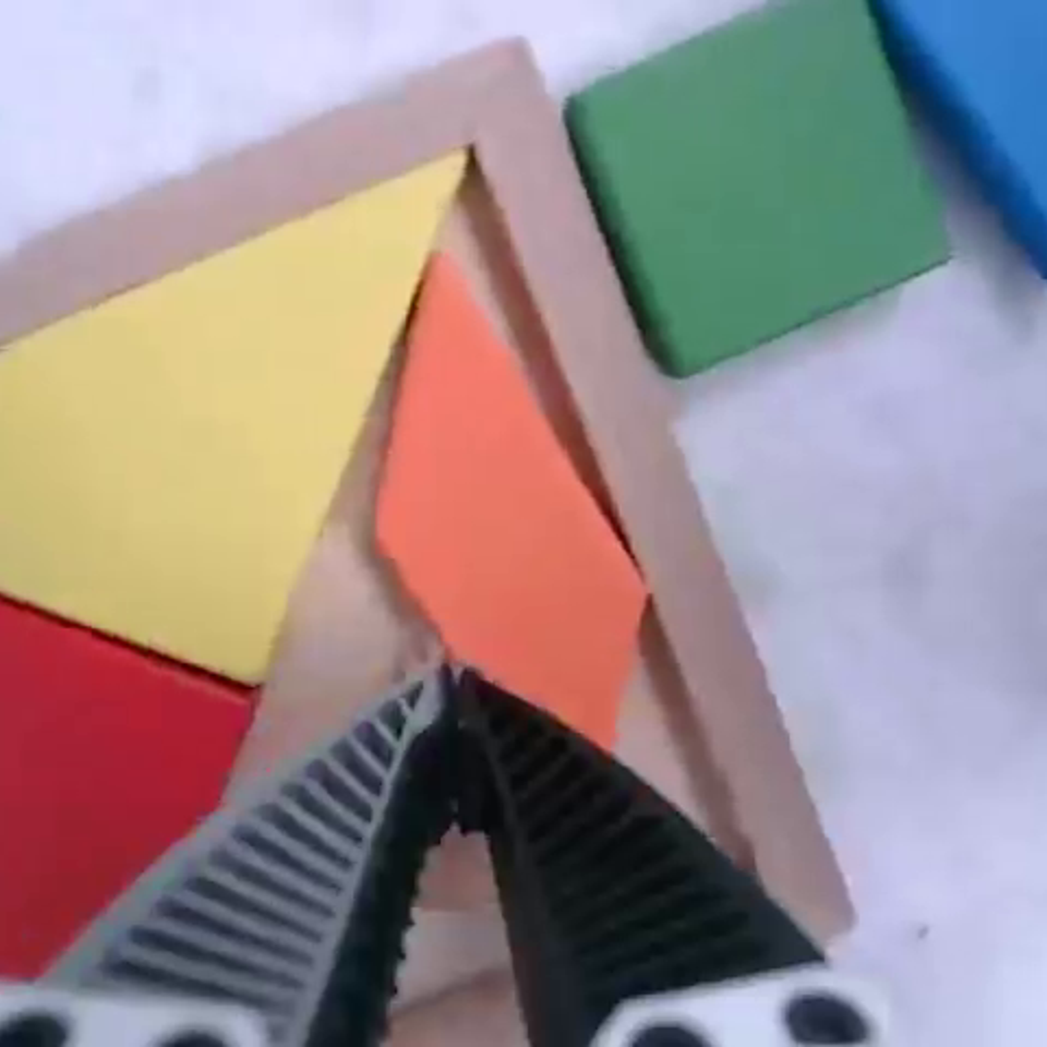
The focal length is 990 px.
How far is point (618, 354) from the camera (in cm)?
11.4
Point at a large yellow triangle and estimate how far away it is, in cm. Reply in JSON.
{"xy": [160, 435], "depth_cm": 11.3}
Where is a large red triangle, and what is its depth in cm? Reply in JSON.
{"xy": [11, 764], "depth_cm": 12.0}
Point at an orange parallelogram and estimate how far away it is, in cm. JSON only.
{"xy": [500, 544], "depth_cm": 11.9}
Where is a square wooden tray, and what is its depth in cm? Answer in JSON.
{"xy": [686, 568], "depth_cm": 12.0}
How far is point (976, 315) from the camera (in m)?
0.12
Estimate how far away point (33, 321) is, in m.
0.11
